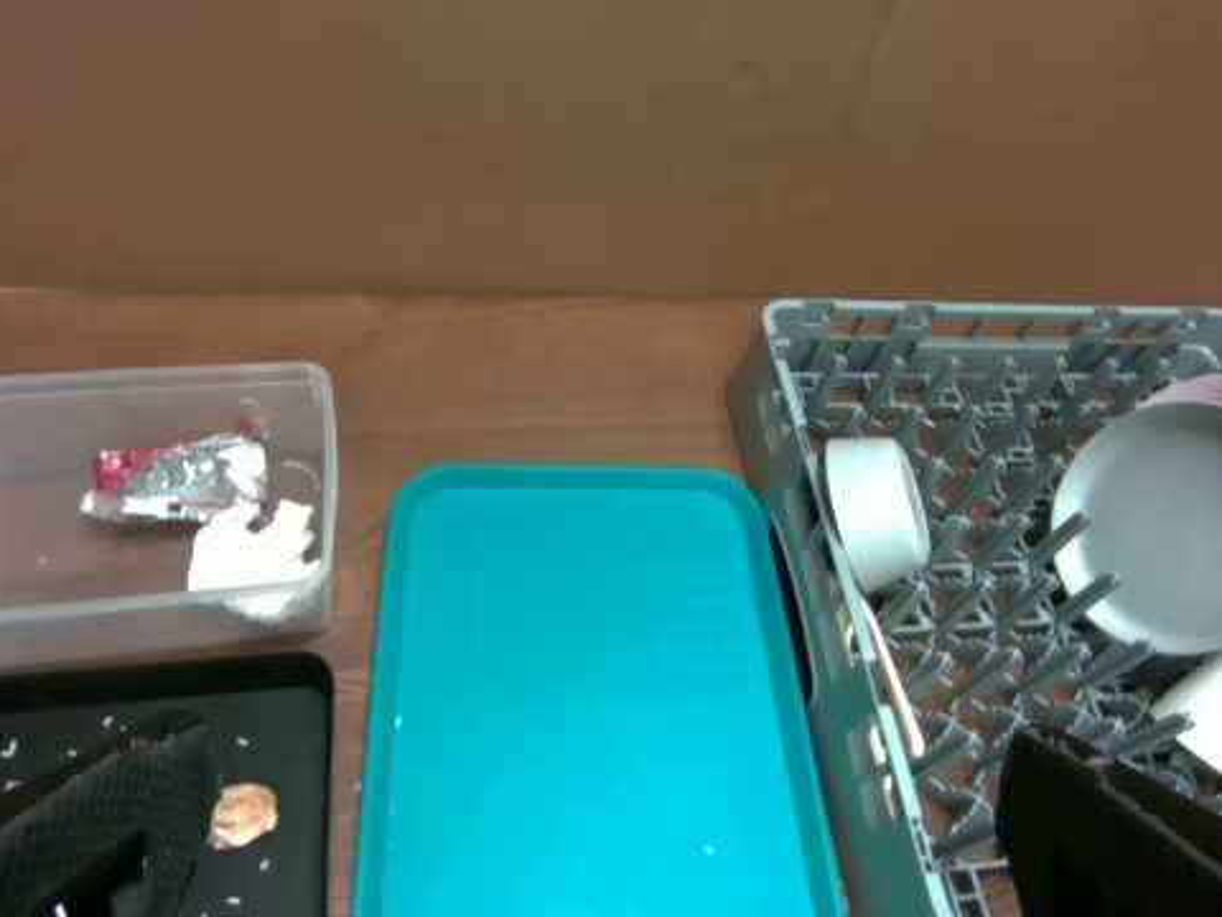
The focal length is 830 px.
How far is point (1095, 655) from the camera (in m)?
0.656
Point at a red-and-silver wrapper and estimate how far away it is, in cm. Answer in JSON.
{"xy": [179, 482], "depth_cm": 60.4}
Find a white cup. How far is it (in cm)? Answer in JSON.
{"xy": [879, 518], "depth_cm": 56.8}
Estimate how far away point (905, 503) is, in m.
0.568
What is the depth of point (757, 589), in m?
0.656
